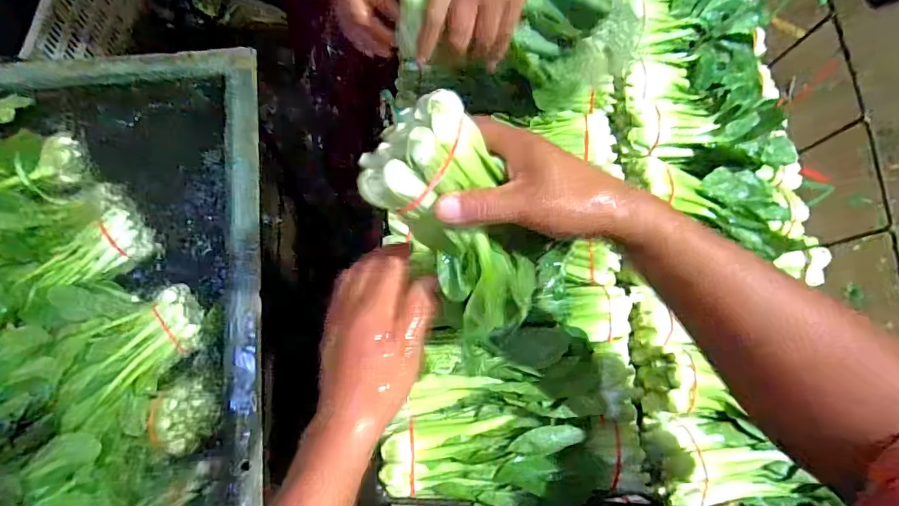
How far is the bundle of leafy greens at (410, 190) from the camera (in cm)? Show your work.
Edge pixels: (394, 118), (529, 310)
True span ≈ 18.2 cm
Apparent span = √((529 - 394)² + (310 - 118)²) = 235 px
Focal length ≈ 470 px
Distance from the camera = focal length × true span / apparent span = 470 × 18.2 / 235 = 36.4 cm
